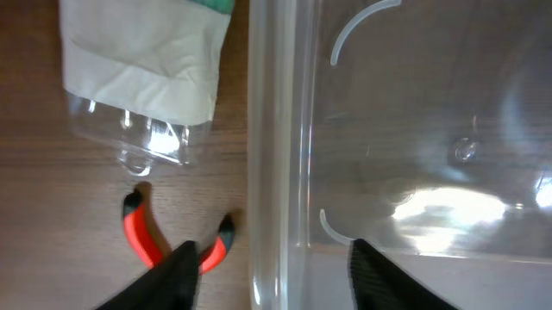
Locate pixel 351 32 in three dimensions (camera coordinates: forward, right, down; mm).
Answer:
(132, 35, -59)

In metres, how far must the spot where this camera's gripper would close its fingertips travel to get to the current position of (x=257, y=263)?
0.127

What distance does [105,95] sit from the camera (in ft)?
0.395

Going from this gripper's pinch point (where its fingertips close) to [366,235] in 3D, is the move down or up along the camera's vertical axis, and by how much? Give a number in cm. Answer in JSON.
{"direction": "down", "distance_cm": 2.0}

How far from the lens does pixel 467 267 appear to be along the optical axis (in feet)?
0.634

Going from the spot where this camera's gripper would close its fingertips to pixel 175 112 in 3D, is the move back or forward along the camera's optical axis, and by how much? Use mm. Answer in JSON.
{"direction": "forward", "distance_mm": 26}

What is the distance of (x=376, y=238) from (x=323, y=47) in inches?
5.09

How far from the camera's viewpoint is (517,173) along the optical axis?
0.514 ft

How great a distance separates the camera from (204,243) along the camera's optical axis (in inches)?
8.13

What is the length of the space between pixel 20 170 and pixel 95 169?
58 millimetres

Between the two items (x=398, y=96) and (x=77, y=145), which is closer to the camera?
(x=398, y=96)

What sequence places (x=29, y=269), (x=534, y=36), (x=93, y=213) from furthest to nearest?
(x=29, y=269), (x=93, y=213), (x=534, y=36)

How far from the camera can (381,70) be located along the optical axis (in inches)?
5.46

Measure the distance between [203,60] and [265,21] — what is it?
0.133 ft

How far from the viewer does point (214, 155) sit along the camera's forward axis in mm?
171

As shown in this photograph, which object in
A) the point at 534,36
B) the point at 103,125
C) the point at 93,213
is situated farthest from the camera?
the point at 93,213

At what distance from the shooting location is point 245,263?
0.698 feet

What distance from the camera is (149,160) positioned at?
6.98 inches

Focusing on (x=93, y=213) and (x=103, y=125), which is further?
(x=93, y=213)

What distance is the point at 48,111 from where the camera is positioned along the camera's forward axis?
16.8 centimetres

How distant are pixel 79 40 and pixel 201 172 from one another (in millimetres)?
93

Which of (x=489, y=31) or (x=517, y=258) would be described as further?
(x=517, y=258)

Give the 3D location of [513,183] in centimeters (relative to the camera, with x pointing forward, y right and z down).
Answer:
(16.0, 13.6, 1.6)

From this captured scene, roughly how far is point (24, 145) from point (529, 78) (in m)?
0.293

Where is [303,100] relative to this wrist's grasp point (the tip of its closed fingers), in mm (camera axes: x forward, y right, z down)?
(55, 15, -63)

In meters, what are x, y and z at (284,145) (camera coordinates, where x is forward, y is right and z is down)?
(0.164, 0.004, -0.006)

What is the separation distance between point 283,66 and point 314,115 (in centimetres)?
3.1
